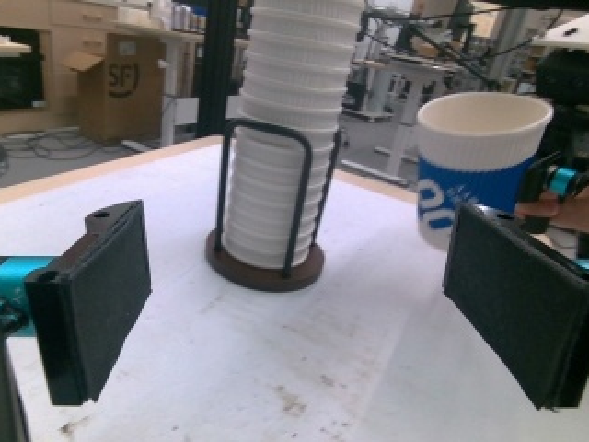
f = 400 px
Prompt: Compare the depth of the surface at column 210, row 336 and the surface at column 345, row 168. Which is farther? Use a full sentence.
Response: From the camera's viewpoint, the farther of the surface at column 210, row 336 and the surface at column 345, row 168 is the surface at column 345, row 168.

Prompt: When you look at this picture and think about how far things are from the camera, which would you say is nearer, the cup at column 472, row 170 or the surface at column 580, row 363? Use a full sentence.
Response: In this photo, of the cup at column 472, row 170 and the surface at column 580, row 363, the one closer to the camera is the surface at column 580, row 363.

Prompt: Which object, the surface at column 295, row 129 or the surface at column 85, row 72, has more distance to the camera? Use a full sentence.
Response: For the surface at column 295, row 129 versus the surface at column 85, row 72, the deeper object is the surface at column 85, row 72.

Prompt: distance from camera to the surface at column 553, row 131? Round it. Use a full sentence.
Response: The distance from the camera to the surface at column 553, row 131 comes out to 29 centimetres.

Prompt: If I'm looking through this camera, how far away is the surface at column 67, row 107? Round it. Use a full sentence.
Response: The camera depth at the surface at column 67, row 107 is 247 centimetres.

Prompt: how far apart the surface at column 345, row 168 and the cup at column 472, row 170
Round it. Reply in plain English.
Response: Straight-line distance, the surface at column 345, row 168 to the cup at column 472, row 170: 263 centimetres.

Prompt: Next, the distance between the surface at column 553, row 131 and the surface at column 295, row 129. Round it. Use a full sentence.
Response: Taking depth into account, the surface at column 553, row 131 and the surface at column 295, row 129 are 18 centimetres apart.

